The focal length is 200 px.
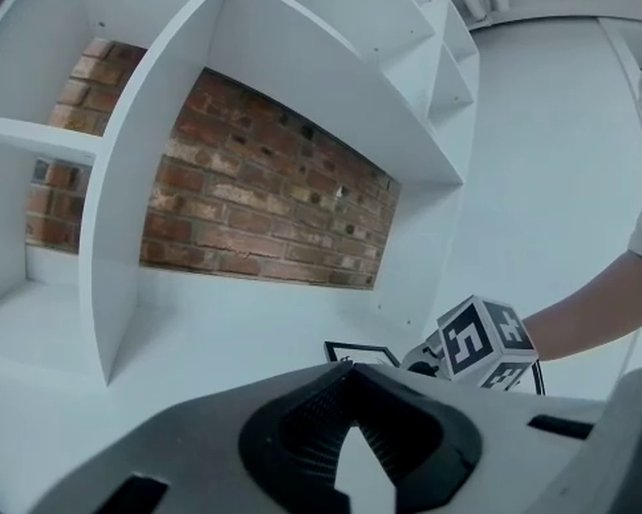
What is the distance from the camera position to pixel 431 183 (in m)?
0.597

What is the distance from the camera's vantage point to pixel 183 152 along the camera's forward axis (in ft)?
1.310

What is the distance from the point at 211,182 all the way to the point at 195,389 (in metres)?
0.427

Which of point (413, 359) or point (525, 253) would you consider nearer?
point (413, 359)

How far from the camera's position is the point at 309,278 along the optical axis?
26.37 inches

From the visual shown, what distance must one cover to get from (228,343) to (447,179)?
2.329ft

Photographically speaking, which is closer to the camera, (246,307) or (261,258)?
(246,307)

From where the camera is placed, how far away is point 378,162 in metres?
0.595

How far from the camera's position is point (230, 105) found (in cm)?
42.0

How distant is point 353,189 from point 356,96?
36.7cm

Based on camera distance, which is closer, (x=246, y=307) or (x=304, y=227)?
(x=246, y=307)

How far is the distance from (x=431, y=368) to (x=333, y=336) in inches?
10.74

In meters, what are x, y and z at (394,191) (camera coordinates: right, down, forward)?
(0.311, -0.285, 0.805)

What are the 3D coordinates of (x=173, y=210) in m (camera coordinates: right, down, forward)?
(-0.343, -0.105, 0.420)

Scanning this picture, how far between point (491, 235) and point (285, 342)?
0.731m

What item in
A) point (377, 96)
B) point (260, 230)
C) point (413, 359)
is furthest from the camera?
point (260, 230)

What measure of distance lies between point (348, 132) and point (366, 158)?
9.20 inches

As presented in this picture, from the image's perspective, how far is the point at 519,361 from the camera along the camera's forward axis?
0.351 feet

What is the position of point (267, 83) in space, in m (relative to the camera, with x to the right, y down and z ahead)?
(-0.127, -0.364, 0.351)

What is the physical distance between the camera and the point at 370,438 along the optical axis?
78mm

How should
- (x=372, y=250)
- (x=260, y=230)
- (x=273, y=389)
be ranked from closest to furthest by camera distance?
1. (x=273, y=389)
2. (x=260, y=230)
3. (x=372, y=250)

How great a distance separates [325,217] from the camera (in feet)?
2.132

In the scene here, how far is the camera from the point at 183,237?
44.5 centimetres
